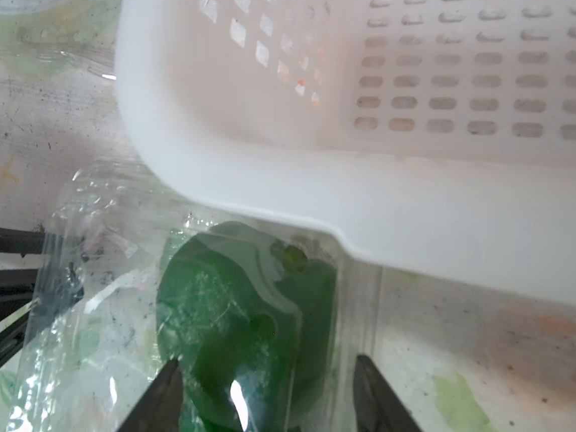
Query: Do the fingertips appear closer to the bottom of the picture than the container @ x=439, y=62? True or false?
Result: True.
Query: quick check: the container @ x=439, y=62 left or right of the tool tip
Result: Should be right.
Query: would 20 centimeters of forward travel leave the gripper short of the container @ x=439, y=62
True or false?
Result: false
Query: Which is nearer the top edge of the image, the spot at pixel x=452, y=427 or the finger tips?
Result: The finger tips are closer to the top edge than the spot at pixel x=452, y=427.
